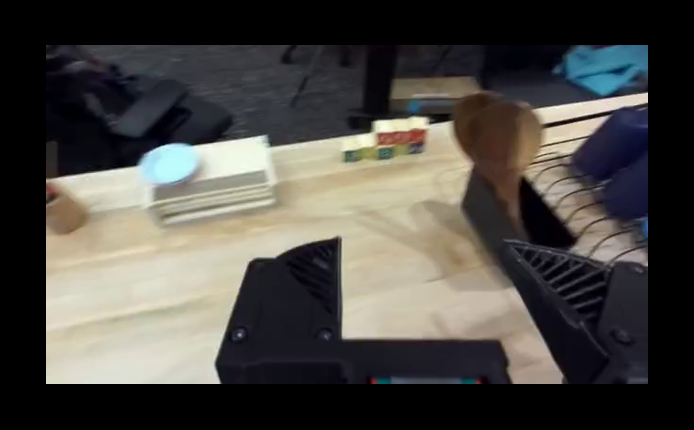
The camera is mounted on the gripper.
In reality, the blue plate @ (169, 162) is 0.084 m wide.
